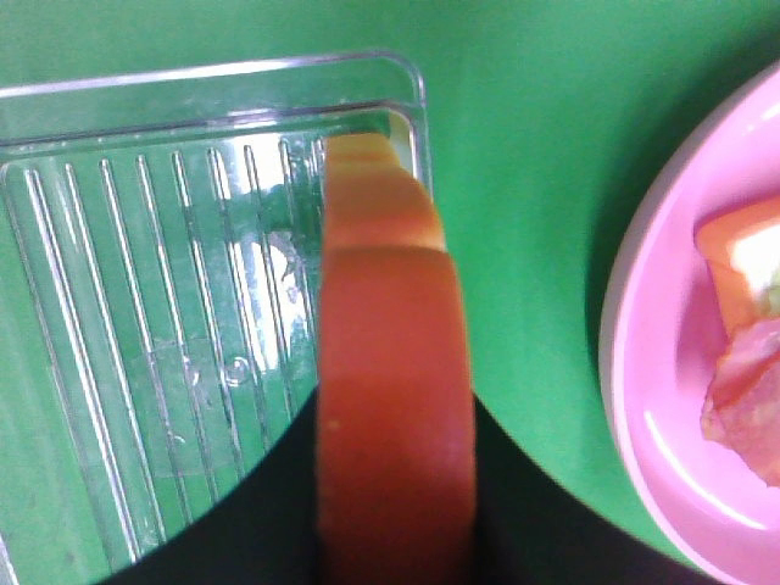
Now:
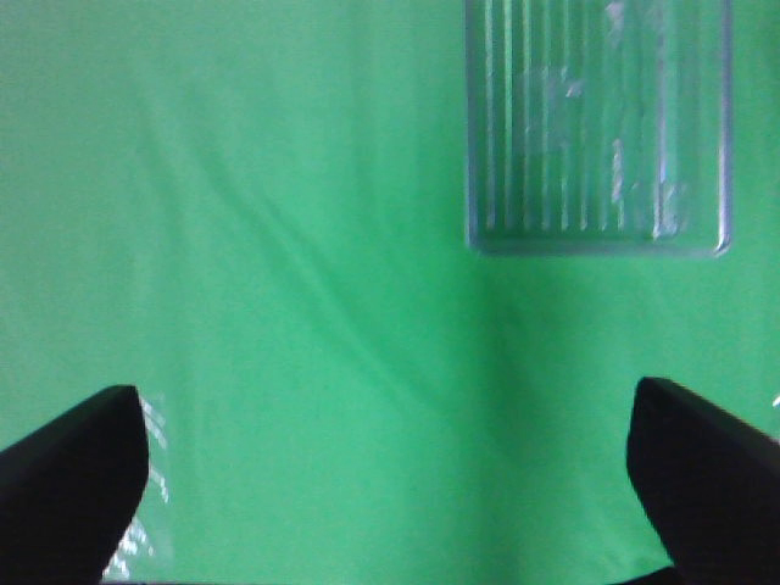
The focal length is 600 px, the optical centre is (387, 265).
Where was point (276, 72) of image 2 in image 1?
out of view
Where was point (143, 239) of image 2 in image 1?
out of view
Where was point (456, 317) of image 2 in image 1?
out of view
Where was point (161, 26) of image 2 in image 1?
out of view
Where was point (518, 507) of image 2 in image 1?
out of view
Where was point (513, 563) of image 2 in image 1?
out of view
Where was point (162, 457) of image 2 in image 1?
out of view
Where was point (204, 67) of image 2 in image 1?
out of view
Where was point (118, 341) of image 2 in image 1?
out of view
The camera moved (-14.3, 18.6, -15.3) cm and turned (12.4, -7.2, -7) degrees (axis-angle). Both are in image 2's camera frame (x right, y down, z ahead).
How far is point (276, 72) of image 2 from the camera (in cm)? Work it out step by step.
Match in image 1: out of view, so can't triangulate
Depth: about 36.5 cm
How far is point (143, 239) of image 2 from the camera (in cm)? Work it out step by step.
Match in image 1: out of view, so can't triangulate
Depth: about 37.5 cm
